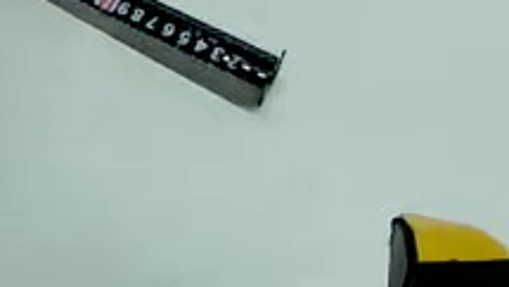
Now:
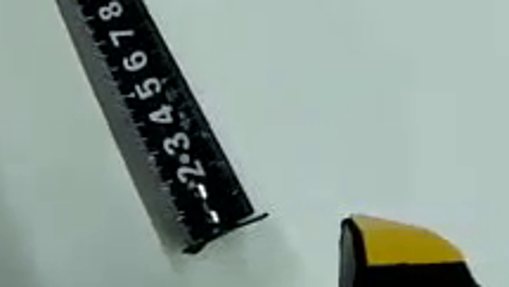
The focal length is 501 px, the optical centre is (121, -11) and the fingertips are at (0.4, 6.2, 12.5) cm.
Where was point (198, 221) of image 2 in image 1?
[258, 80]
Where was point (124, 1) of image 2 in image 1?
[143, 6]
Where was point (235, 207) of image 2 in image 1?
[268, 62]
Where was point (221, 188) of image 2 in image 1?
[254, 58]
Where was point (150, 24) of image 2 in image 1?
[164, 7]
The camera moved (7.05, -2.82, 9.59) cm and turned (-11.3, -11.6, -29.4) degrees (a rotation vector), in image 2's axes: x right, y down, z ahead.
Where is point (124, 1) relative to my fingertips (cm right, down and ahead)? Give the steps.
Same point in image 1: (143, 6)
Lens distortion: small
Without the rotation = (143, 6) rotated by (11.3, 11.6, 29.4) degrees = (257, -55)
Shift in x = 257 − 124 = 133 px
Pixels from centre = 257 − 121 = 136 px
Depth = (focal length × move right − pixels from centre × move ahead) ÷ shift = (501 × 7.05 − 136 × 9.59) ÷ 133 = (3532.05 − 1304.24) ÷ 133 = 2227.81 ÷ 133 = 16.8 cm
Right of the camera = (x − centre x) × depth ÷ focal length = (124 − 121) × 16.8 ÷ 501 = 0.1 cm
Down from the camera = (y − centre y) × depth ÷ focal length = (1 − (-11)) × 16.8 ÷ 501 = 0.4 cm
From the fingertips = (right, down, depth) − fingertips = (0.1, 0.4, 16.8) − (0.4, 6.2, 12.5) = (-0.3, -5.8, 4.3) cm
Between the fingers? no
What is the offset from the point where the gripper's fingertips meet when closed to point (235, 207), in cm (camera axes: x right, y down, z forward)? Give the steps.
Same point in image 1: (268, 62)
Lens distortion: large, but it mostly cancels out here
Without the rotation = (268, 62) rotated by (11.3, 11.6, 29.4) degrees = (343, 61)
Shift in y = 61 − 207 = -146 px
Pixels from centre = 61 − (-11) = 72 px
Depth = (focal length × move down − pixels from centre × move ahead) ÷ shift = (501 × (-2.82) − 72 × 9.59) ÷ (-146) = (-1412.82 − 690.48) ÷ (-146) = -2103.3 ÷ (-146) = 14.4 cm
Right of the camera ≈ 3.6 cm
Down from the camera ≈ 6.8 cm
From the fingertips = (right, down, depth) − fingertips = (3.6, 6.8, 14.4) − (0.4, 6.2, 12.5) = (3.2, 0.6, 1.9) cm
Between the fingers? no
